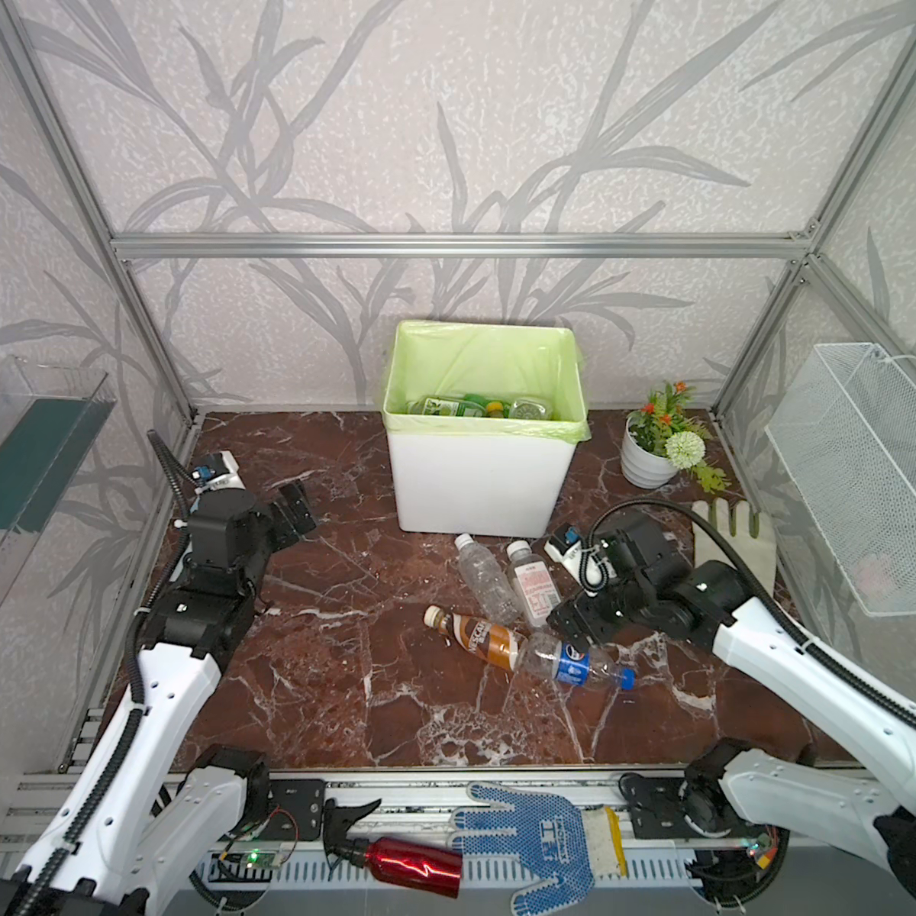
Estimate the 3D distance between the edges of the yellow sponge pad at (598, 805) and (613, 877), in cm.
7.7
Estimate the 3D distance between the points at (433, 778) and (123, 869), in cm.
46.6
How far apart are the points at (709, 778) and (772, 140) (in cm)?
91.5
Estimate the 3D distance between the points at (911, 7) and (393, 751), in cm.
122.8
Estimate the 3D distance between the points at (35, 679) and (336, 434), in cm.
65.9
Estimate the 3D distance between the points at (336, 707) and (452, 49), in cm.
95.4
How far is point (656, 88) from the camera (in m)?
0.816
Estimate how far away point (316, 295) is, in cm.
107.3
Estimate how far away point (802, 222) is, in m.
0.966
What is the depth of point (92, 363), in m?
0.962
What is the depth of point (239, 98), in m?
0.820
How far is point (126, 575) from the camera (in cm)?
103.7
